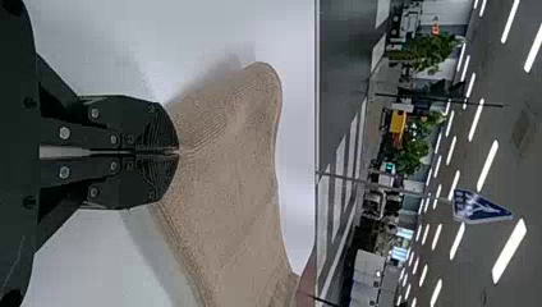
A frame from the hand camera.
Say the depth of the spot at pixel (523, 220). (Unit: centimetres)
390.1 centimetres or so.
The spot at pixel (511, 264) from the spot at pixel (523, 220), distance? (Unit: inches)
Close to 25.5 inches.
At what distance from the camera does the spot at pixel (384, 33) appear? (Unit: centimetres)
The spot at pixel (384, 33) sits about 702.1 centimetres away.
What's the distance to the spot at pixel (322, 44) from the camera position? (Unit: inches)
Maybe 125.2 inches.
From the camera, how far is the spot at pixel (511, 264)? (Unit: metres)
Its depth is about 3.936 metres.
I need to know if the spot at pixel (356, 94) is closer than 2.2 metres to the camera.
no
